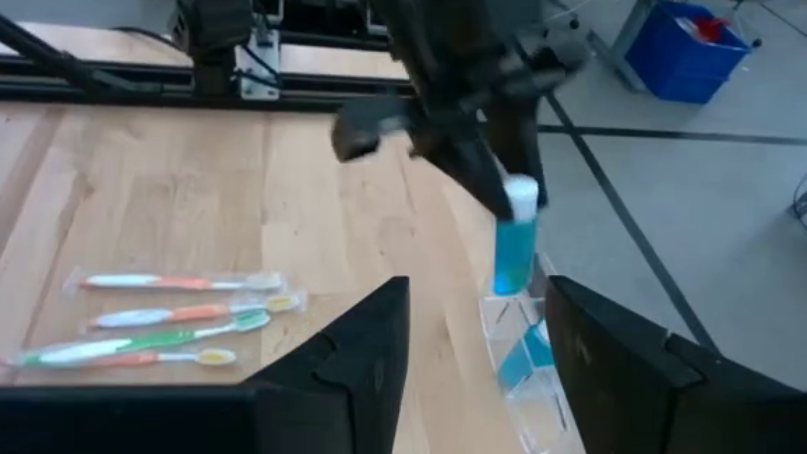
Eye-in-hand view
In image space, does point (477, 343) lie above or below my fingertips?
In the picture, point (477, 343) is below the fingertips.
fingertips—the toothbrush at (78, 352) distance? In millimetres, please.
About 415 millimetres from the toothbrush at (78, 352).
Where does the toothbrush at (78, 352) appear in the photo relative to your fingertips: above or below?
In the photo, the toothbrush at (78, 352) is below the fingertips.
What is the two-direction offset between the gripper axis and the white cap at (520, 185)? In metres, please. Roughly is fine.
You'd move 0.04 metres right and 0.03 metres down.
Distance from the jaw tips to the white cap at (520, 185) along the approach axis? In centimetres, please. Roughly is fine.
18 centimetres from the fingertips.
